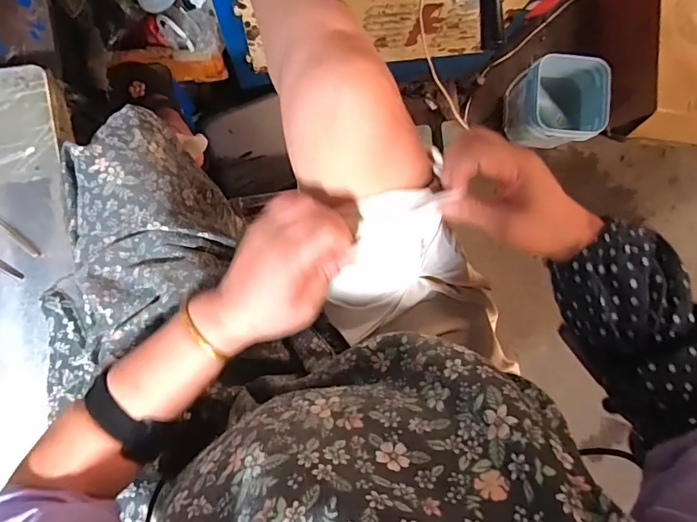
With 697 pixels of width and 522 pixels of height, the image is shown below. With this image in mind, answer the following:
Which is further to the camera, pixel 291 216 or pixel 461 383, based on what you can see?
pixel 291 216

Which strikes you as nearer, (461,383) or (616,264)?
(461,383)

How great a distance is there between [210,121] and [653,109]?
1136mm

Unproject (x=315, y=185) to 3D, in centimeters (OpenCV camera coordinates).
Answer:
(-2.8, -6.4, 38.9)

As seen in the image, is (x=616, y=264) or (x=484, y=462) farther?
(x=616, y=264)

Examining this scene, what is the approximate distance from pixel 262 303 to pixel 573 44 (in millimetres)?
1470

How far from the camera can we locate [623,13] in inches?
51.35

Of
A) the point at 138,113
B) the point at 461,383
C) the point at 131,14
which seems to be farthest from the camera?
the point at 131,14

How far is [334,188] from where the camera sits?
382 mm

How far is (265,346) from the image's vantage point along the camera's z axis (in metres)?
0.459

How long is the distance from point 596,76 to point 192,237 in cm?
124.5

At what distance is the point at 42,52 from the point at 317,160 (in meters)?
0.477

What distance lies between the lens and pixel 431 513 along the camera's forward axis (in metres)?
0.235

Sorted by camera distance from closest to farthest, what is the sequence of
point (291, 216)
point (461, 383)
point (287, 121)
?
point (461, 383)
point (291, 216)
point (287, 121)

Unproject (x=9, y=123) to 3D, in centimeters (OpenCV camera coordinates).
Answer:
(-38.0, -15.4, 51.6)

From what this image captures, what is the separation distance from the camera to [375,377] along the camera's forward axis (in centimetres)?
38.0

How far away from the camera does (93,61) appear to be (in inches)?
29.99

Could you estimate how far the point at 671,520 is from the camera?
10.33 inches

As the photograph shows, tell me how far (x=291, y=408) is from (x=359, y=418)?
0.054 metres

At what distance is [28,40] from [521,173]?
0.640 m

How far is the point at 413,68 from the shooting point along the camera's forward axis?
4.073 feet

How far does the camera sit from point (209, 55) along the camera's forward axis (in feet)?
3.090

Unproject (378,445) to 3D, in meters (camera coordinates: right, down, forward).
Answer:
(0.018, 0.115, 0.285)
